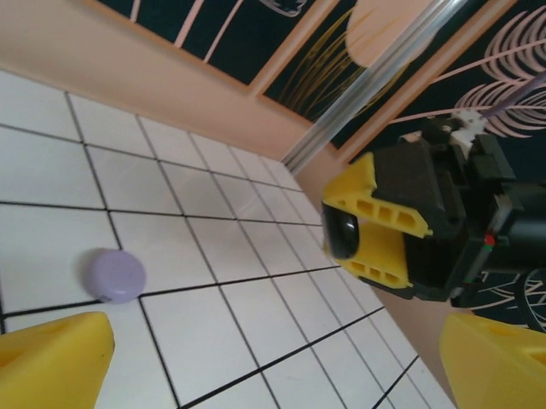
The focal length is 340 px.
Q: Depth check: which is nearer the camera, the spot at (223, 204) or the spot at (33, 297)?
A: The spot at (33, 297).
Q: How far into the scene is the closed lilac case, counting from the camera in inches?
A: 10.8 inches.
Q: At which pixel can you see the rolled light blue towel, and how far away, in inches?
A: No rolled light blue towel visible.
